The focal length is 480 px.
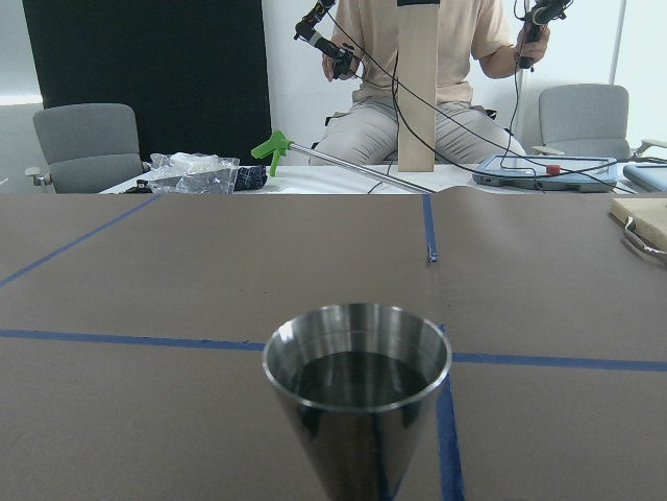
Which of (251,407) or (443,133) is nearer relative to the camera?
(251,407)

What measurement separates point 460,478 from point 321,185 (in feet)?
3.249

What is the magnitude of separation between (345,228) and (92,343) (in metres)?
0.302

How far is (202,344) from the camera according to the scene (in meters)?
0.346

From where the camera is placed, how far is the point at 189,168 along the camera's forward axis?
1.018 m

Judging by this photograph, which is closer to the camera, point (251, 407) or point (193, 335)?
point (251, 407)

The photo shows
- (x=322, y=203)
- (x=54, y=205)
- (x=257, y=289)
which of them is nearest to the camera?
(x=257, y=289)

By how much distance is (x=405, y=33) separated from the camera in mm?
1158

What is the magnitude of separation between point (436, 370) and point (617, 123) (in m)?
2.594

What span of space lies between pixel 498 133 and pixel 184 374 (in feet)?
4.300

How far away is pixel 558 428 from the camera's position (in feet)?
0.839

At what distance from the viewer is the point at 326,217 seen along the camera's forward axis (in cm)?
60.5

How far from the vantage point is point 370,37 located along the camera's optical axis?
5.279 ft

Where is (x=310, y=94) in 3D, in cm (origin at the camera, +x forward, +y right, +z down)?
(243.0, -12.1, -79.5)

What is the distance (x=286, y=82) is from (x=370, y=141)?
1.081 meters

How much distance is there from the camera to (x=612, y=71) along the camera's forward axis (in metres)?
2.298

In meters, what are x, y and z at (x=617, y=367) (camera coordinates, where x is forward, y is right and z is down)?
(0.300, 0.176, 0.071)

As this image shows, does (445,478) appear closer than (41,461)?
Yes

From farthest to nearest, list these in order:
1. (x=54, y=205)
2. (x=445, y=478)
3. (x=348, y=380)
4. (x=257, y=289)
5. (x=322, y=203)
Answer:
1. (x=54, y=205)
2. (x=322, y=203)
3. (x=257, y=289)
4. (x=445, y=478)
5. (x=348, y=380)

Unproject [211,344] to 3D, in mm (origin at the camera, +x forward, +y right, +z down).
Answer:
(346, -88, 65)

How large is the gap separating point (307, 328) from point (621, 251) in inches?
17.08

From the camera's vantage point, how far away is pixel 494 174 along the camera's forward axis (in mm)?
1090

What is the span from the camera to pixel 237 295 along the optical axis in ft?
1.367
